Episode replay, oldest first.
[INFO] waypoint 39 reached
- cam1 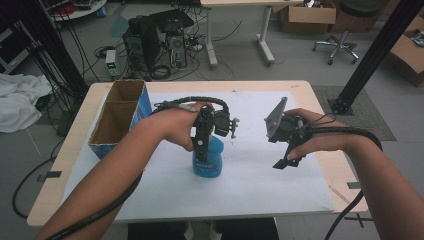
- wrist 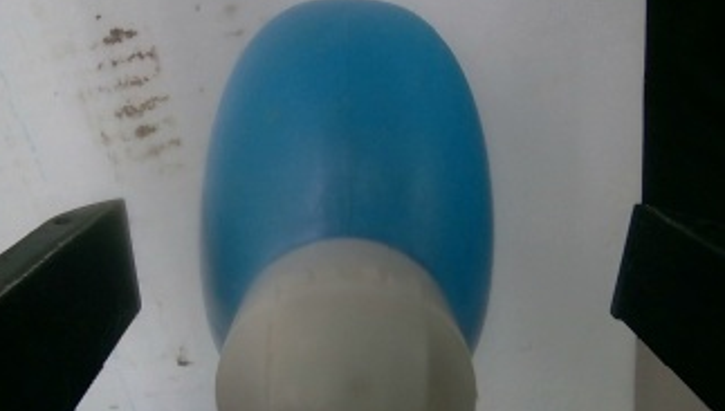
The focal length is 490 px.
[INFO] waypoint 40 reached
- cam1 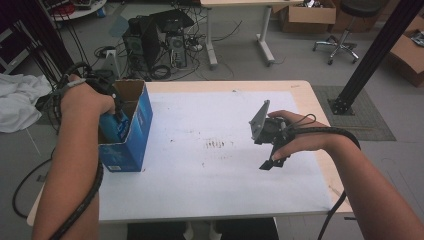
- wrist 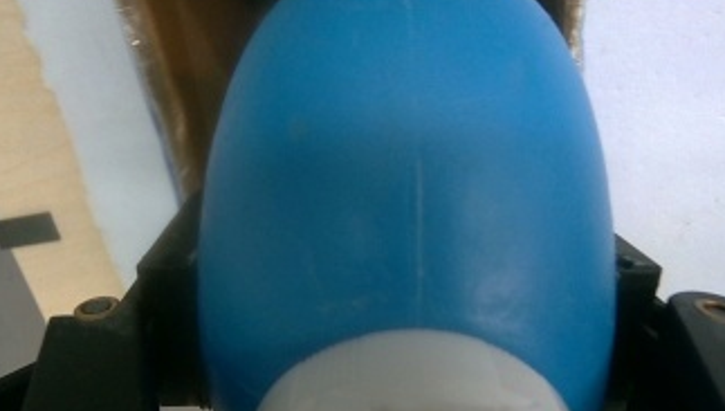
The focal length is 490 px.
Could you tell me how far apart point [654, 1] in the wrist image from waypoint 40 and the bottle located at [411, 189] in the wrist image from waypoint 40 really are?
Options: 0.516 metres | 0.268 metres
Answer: 0.268 metres
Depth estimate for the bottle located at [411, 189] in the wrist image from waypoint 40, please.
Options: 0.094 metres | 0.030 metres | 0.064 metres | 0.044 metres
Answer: 0.064 metres
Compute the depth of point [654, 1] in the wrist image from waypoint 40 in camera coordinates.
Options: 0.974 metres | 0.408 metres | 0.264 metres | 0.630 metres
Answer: 0.264 metres
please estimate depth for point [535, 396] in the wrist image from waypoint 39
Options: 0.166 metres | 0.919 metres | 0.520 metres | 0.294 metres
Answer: 0.294 metres
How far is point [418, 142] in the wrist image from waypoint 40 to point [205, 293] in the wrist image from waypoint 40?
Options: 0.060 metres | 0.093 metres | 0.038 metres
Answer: 0.038 metres
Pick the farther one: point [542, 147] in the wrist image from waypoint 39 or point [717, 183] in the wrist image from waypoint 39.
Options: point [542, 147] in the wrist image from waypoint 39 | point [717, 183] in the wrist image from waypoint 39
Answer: point [717, 183] in the wrist image from waypoint 39
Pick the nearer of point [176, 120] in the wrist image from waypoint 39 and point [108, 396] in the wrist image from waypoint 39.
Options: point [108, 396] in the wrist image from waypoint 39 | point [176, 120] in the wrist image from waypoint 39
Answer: point [176, 120] in the wrist image from waypoint 39
